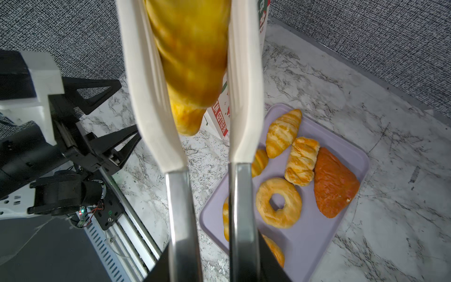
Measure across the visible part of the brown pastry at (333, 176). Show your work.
Physical span ≈ 9.2 cm
Edge pixels: (315, 196), (344, 165)
Span in pixels = √((344 − 315)² + (196 − 165)²) = 42 px
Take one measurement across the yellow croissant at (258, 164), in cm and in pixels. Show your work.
Physical span ≈ 6.6 cm
Edge pixels: (255, 176), (264, 150)
Span in pixels = √((264 − 255)² + (176 − 150)²) = 28 px
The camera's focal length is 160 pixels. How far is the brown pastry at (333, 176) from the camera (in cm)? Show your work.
Depth = focal length × physical span / span in pixels = 160 × 9.2 / 42 = 35.0 cm
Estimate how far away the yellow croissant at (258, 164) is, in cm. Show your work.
Depth = focal length × physical span / span in pixels = 160 × 6.6 / 28 = 37.7 cm
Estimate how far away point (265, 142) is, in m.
0.431
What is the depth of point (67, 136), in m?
0.197
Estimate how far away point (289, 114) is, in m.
0.410
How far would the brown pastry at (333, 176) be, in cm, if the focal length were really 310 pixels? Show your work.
Depth = focal length × physical span / span in pixels = 310 × 9.2 / 42 = 67.9 cm
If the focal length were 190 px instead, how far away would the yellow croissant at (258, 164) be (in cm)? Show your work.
Depth = focal length × physical span / span in pixels = 190 × 6.6 / 28 = 44.8 cm
